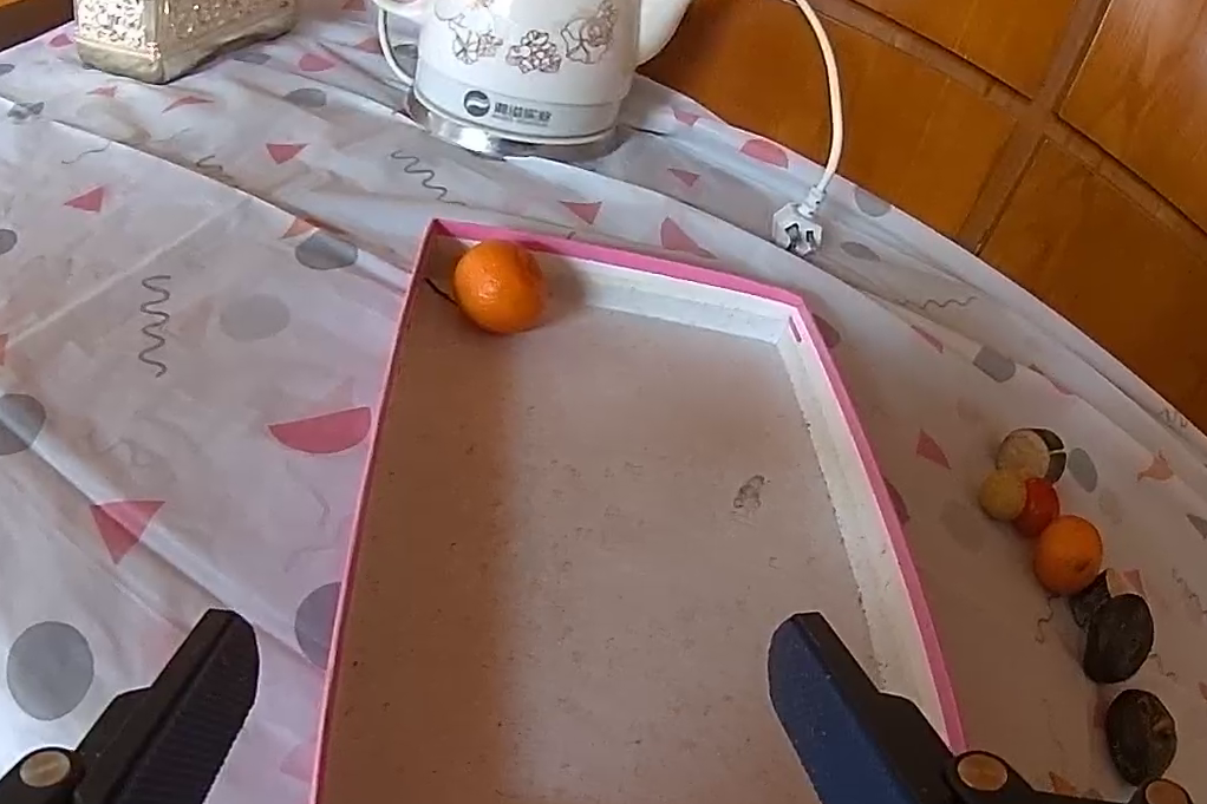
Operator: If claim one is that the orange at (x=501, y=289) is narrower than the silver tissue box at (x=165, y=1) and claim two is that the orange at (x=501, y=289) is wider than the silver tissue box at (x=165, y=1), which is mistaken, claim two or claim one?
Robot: claim two
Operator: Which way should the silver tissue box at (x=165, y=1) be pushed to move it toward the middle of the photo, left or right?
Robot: right
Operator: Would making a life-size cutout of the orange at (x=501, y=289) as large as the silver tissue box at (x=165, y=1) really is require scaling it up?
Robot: yes
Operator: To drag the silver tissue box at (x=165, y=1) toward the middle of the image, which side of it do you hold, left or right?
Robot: right
